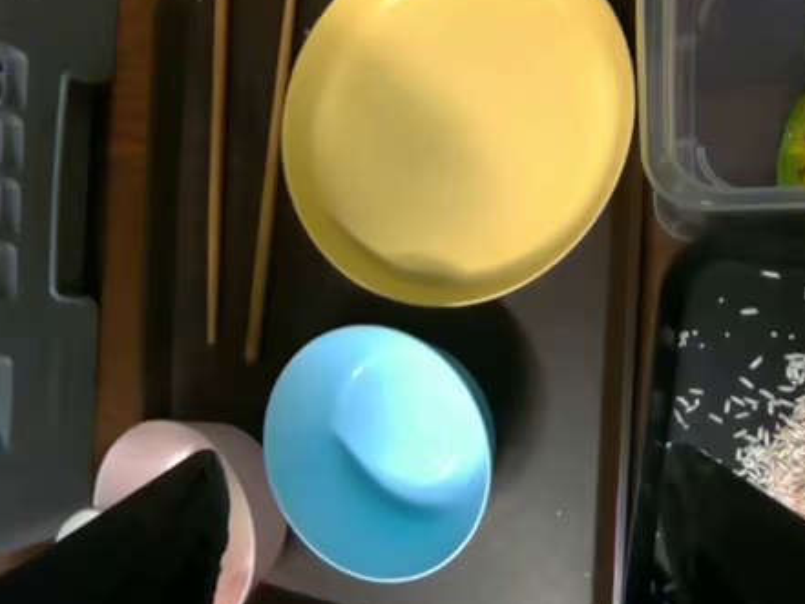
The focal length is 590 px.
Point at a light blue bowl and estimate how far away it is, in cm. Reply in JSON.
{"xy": [378, 431], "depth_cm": 32.6}
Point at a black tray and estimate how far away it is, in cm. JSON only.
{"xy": [537, 561], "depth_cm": 29.4}
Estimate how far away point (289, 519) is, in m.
0.294
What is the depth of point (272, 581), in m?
0.357
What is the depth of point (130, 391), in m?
0.404
